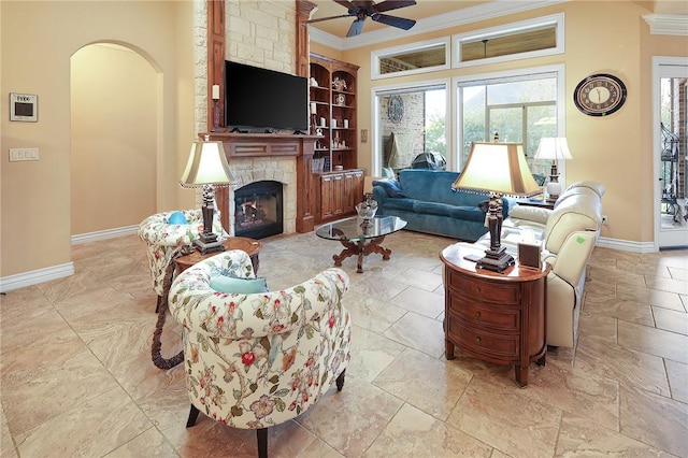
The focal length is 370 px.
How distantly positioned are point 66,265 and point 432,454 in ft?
13.2

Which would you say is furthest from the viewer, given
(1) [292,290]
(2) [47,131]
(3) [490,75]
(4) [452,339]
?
(3) [490,75]

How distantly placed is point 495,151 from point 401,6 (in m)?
2.55

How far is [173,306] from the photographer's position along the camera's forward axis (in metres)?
1.51

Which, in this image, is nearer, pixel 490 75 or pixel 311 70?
pixel 490 75

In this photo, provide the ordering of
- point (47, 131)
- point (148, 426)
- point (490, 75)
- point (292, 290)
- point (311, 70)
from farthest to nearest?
1. point (311, 70)
2. point (490, 75)
3. point (47, 131)
4. point (148, 426)
5. point (292, 290)

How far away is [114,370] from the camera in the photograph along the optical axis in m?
2.26

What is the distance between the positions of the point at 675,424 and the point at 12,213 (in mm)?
5096

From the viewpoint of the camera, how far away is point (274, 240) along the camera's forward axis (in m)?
5.50

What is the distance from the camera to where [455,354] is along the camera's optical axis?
2.42 m

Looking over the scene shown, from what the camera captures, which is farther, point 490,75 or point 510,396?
point 490,75

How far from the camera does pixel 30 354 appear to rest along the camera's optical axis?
7.95ft

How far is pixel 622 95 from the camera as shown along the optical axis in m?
4.73

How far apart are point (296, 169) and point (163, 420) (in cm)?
448

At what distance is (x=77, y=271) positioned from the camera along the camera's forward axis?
4.04 m

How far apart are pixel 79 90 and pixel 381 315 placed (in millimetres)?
5136

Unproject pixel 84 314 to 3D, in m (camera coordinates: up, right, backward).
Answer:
(-0.69, -2.09, -3.01)

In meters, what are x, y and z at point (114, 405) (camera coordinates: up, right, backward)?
(-0.92, -1.19, -1.94)

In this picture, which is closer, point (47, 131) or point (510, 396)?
point (510, 396)

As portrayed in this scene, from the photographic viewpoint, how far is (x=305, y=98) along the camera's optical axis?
5.61 metres

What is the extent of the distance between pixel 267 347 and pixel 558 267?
1812mm

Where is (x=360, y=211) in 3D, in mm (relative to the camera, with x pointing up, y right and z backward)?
(212, 199, -4480)

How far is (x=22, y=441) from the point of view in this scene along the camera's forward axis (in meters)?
1.70
